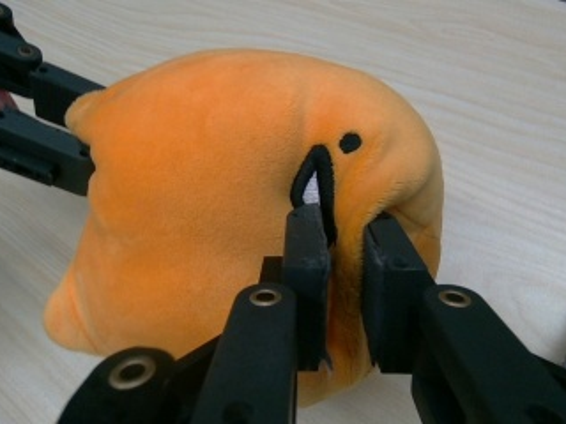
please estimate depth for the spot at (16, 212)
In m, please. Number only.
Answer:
0.265
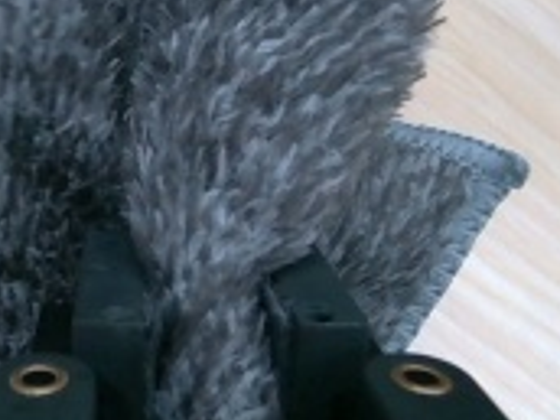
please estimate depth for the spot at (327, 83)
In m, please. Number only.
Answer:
0.086
